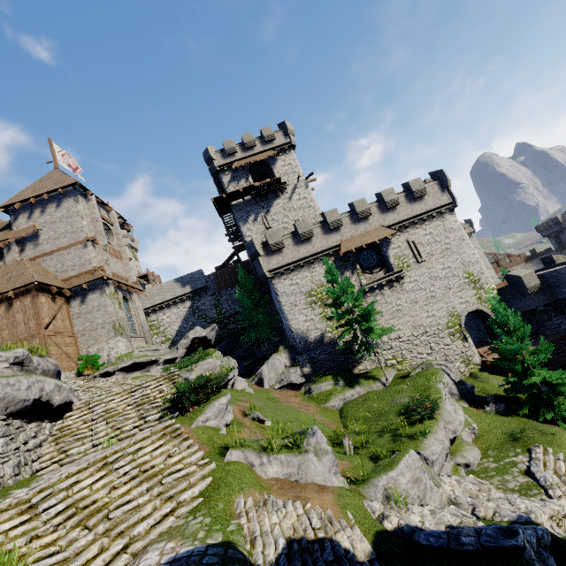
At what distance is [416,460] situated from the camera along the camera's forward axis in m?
10.5

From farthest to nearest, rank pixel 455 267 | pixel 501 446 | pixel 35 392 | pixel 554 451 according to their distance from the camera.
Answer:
1. pixel 455 267
2. pixel 501 446
3. pixel 554 451
4. pixel 35 392

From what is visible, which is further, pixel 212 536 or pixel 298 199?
pixel 298 199

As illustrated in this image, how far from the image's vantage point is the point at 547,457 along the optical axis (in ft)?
41.7

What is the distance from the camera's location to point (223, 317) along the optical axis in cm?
3906

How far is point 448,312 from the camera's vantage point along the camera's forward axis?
26047 mm

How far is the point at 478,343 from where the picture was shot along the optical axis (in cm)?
2812

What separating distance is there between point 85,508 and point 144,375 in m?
15.7

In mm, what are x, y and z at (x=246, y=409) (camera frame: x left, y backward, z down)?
(1848, -14250, 6346)

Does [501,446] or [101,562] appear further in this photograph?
[501,446]

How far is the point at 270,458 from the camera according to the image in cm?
885

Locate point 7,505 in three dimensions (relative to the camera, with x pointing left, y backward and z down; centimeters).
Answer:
(659, -677, 532)

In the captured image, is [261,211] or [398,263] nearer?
[398,263]

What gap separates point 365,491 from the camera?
354 inches

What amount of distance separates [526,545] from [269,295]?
3030 centimetres

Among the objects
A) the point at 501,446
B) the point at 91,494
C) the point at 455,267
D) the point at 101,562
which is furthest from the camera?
the point at 455,267

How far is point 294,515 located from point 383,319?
2105cm

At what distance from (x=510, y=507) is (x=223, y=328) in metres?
33.2

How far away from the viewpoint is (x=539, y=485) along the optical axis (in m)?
11.3

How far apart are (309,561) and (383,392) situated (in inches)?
592

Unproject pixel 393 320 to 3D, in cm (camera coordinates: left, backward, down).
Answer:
(-1007, -2588, 344)

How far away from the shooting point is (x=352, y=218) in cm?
2753

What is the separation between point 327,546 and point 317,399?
1532cm
